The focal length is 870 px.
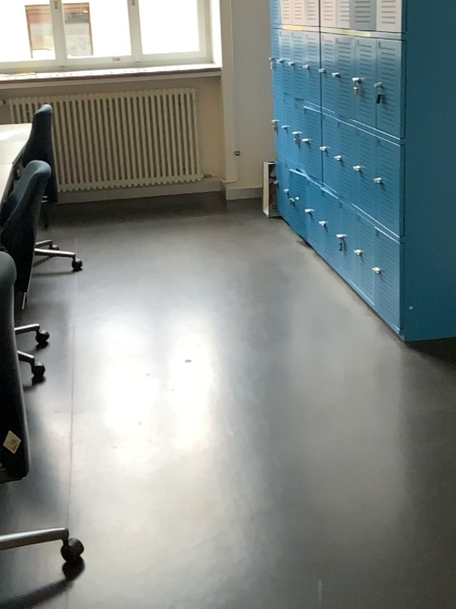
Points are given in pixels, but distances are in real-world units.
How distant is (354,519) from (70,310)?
2196 millimetres

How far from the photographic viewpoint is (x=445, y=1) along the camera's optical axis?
3404mm

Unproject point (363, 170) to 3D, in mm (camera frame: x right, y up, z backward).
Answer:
(625, 620, -4015)

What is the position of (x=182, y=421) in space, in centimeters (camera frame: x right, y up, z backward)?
(-17, -42, -324)

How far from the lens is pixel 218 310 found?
4321 mm

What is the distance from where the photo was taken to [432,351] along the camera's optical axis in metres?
3.75

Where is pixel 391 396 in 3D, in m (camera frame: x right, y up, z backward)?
(0.62, -0.34, -3.35)

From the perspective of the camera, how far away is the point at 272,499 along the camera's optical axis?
2.74m

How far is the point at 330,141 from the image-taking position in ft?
14.4

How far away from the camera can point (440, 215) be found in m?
3.71

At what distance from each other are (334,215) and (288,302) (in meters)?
0.51

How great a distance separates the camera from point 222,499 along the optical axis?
2.75 meters

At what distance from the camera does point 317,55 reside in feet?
14.4

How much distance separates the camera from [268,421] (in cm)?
321
